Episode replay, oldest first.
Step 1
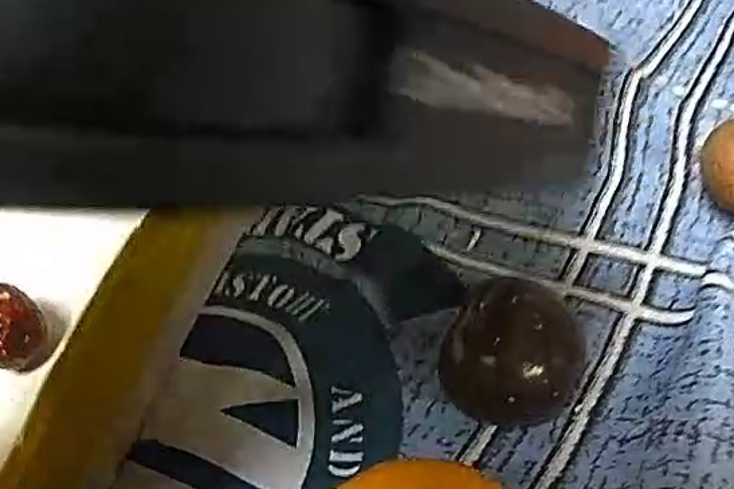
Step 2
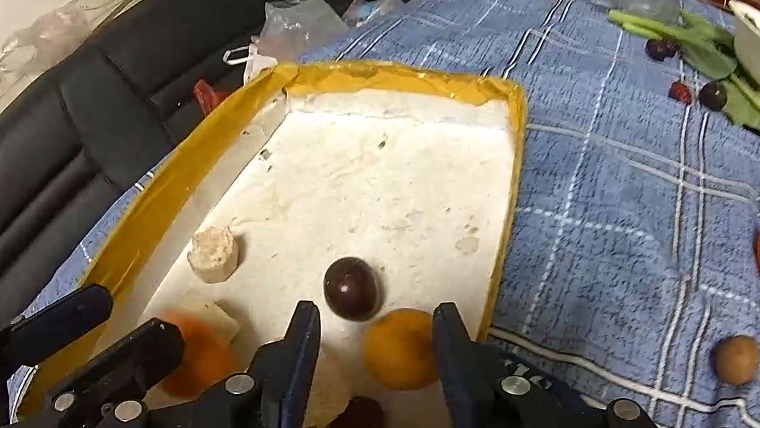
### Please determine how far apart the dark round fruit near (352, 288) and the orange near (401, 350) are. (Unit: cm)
Around 3.9 cm.

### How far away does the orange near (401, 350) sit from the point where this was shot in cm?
Around 12.8 cm.

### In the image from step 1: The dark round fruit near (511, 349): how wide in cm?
Around 2.6 cm.

